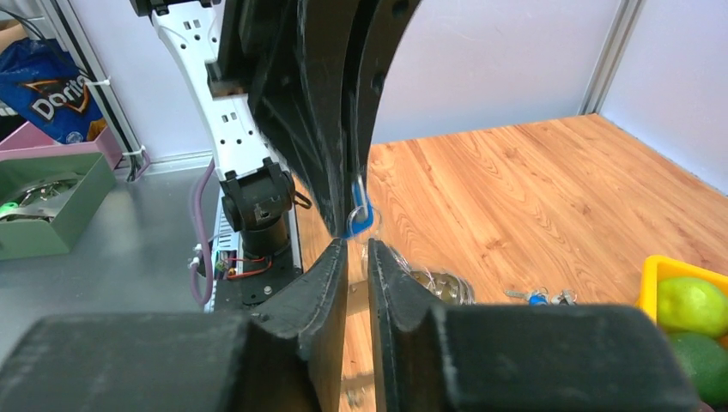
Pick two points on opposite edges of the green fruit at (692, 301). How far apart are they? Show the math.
Actual size ≈ 5.8 cm
Edge pixels: (692, 278), (692, 331)
Size in the image = 331 − 278 = 53 px
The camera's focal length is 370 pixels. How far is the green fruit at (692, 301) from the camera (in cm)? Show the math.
Depth = focal length × actual size ÷ size in the image = 370 × 5.8 ÷ 53 = 40.5 cm
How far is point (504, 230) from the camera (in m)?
0.568
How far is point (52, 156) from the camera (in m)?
0.661
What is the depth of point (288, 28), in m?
0.139
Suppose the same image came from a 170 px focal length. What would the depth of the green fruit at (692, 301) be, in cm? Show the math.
Depth = focal length × actual size ÷ size in the image = 170 × 5.8 ÷ 53 = 18.6 cm
